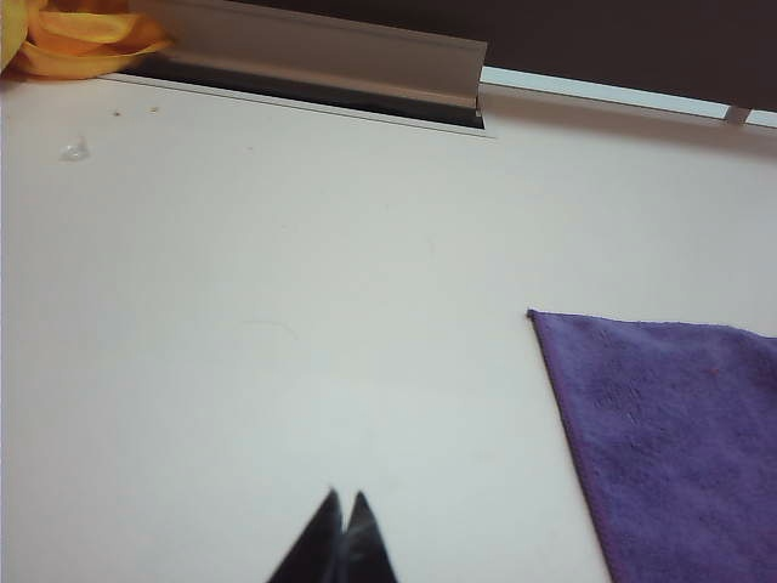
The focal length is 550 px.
In which lateral direction, left or right, does the cloth at [668, 406] sit relative to the gripper? Return JSON.
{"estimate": "right"}
Suppose you drive the end effector forward by 300 mm. Would you still come up short of the cloth at [668, 406]? Return JSON.
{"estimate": false}
